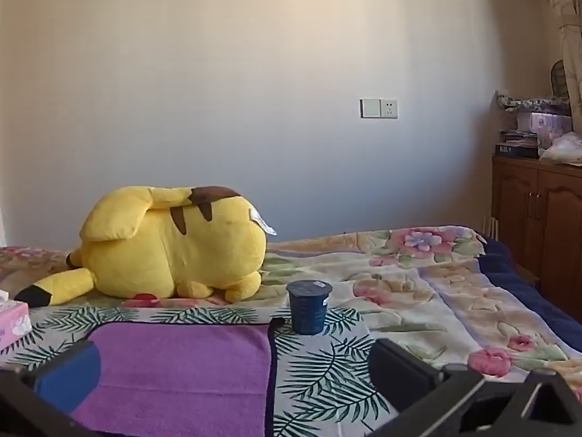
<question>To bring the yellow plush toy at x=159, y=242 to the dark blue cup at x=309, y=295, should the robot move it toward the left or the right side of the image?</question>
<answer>right</answer>
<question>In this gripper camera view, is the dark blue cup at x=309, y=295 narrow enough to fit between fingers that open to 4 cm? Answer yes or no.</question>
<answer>no</answer>
